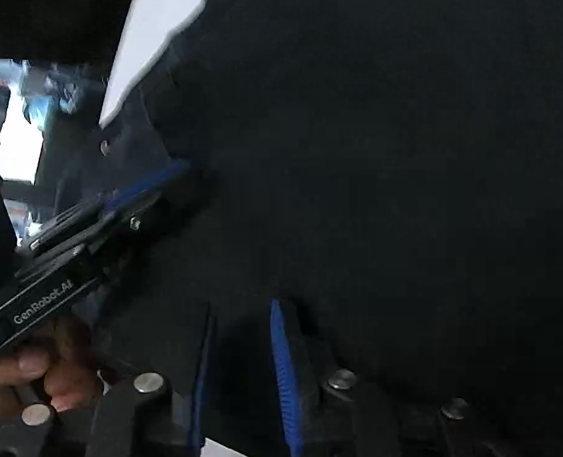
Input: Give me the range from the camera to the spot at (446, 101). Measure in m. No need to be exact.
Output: 0.10 m
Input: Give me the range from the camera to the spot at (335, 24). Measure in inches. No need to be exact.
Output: 5 in
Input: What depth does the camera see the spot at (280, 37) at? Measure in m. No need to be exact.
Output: 0.14 m
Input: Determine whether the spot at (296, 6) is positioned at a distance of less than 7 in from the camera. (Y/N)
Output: Y
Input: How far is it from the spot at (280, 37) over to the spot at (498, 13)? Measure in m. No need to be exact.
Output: 0.09 m
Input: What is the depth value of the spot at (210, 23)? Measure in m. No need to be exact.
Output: 0.18 m
